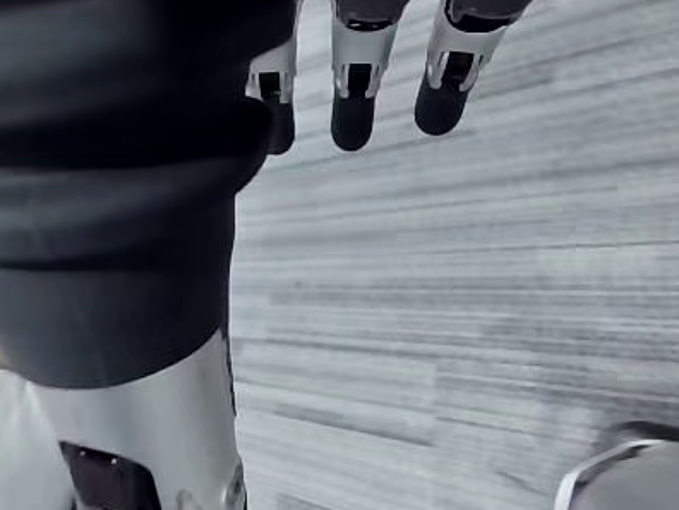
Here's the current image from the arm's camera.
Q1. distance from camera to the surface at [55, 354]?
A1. 2.2in

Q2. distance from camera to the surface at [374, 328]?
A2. 27.2in

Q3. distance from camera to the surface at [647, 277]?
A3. 21.4in

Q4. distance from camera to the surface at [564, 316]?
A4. 22.5in

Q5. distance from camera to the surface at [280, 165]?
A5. 34.4in

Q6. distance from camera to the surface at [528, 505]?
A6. 21.3in

